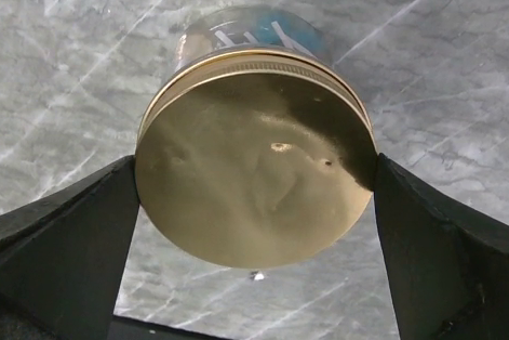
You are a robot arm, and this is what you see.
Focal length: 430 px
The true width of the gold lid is 7.8 cm.
